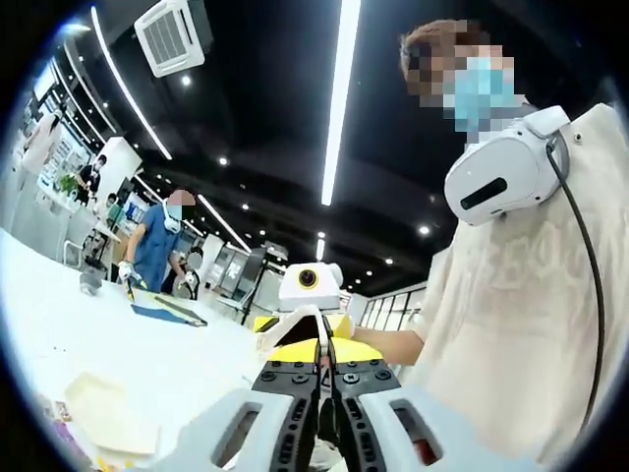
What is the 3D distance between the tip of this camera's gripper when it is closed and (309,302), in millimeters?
127

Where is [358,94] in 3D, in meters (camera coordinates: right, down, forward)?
(0.359, -1.377, 1.577)

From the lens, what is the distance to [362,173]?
2.523 metres

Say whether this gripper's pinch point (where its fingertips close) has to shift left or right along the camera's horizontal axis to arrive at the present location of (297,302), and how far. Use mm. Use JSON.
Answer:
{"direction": "left", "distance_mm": 25}

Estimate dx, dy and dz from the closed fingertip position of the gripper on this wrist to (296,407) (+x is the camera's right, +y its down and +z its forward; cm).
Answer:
(-0.5, 0.3, -7.3)

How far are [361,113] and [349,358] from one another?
2183mm

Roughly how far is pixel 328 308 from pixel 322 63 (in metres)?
1.997

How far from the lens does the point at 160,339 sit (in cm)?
59.5

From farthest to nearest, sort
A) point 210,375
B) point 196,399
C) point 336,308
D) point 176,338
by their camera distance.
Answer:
point 176,338, point 210,375, point 196,399, point 336,308

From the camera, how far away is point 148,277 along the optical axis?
1146 millimetres

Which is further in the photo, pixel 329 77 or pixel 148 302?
pixel 329 77

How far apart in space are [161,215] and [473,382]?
1.767 metres

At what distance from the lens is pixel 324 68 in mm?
1390

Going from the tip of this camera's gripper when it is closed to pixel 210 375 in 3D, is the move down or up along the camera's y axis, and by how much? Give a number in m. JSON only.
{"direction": "down", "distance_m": 0.442}

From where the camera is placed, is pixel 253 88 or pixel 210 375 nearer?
pixel 210 375

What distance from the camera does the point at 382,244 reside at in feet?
12.263

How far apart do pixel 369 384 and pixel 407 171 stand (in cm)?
255.7

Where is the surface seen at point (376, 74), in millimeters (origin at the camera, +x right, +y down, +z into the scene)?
(490, -1442, 1312)

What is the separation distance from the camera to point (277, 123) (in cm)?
217.0

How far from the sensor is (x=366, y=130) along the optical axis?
6.360 feet

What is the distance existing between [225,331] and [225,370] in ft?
2.114

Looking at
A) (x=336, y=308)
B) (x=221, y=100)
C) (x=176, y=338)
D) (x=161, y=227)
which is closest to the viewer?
(x=336, y=308)

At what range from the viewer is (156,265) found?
3.982 ft

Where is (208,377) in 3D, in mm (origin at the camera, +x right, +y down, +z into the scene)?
(-400, 487, 556)

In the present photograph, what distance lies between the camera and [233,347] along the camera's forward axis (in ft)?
3.354

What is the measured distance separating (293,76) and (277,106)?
47.0cm

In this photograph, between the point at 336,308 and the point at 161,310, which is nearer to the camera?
the point at 336,308
